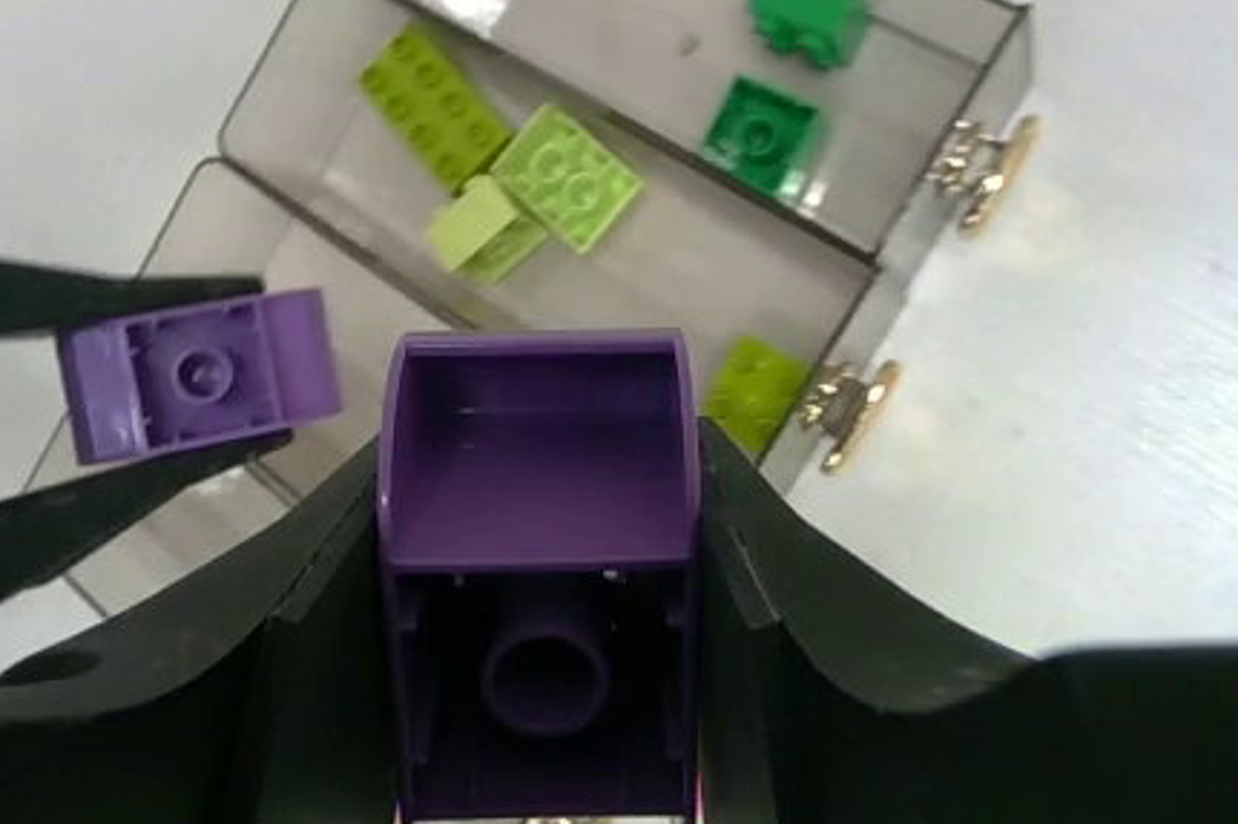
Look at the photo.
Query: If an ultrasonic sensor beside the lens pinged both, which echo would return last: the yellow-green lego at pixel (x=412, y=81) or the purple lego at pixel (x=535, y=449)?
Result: the yellow-green lego
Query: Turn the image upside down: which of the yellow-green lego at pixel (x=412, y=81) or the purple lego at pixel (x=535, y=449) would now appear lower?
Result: the yellow-green lego
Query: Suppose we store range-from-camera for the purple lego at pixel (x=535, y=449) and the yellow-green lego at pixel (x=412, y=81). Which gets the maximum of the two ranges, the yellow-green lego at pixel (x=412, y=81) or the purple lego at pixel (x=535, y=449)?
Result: the yellow-green lego
